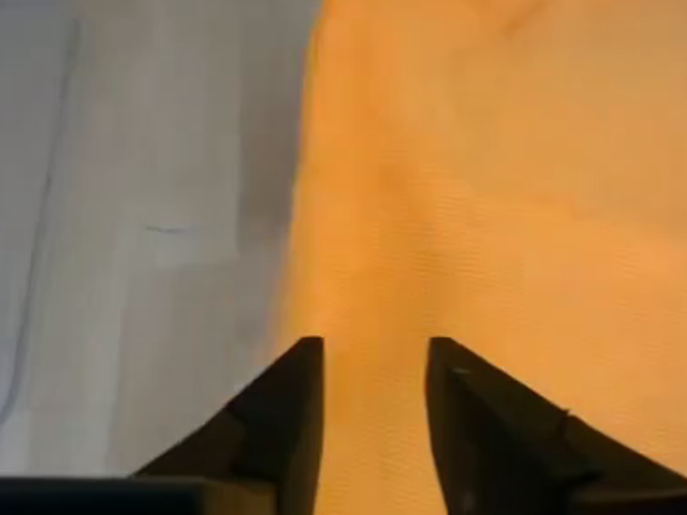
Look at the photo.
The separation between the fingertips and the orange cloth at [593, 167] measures 15.4 cm.
